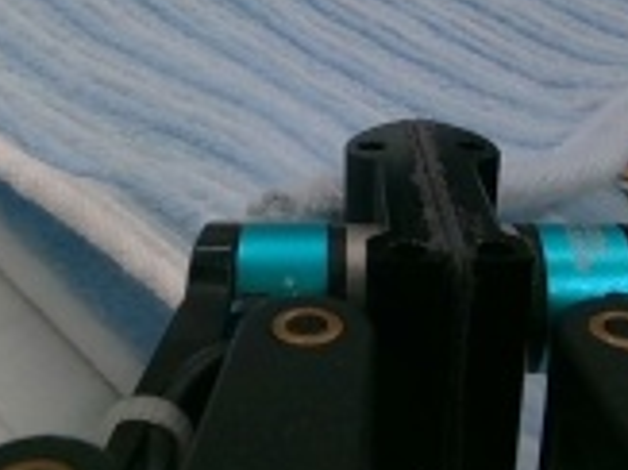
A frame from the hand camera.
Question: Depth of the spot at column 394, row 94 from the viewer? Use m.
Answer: approximately 0.206 m

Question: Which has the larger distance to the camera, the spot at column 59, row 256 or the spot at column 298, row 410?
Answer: the spot at column 59, row 256

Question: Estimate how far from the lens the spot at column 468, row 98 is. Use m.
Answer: approximately 0.211 m

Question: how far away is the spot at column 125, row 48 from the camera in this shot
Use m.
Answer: approximately 0.194 m

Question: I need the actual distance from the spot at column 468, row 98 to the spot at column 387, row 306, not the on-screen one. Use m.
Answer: approximately 0.139 m

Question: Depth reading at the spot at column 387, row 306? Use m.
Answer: approximately 0.083 m

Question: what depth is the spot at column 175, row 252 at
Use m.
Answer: approximately 0.137 m

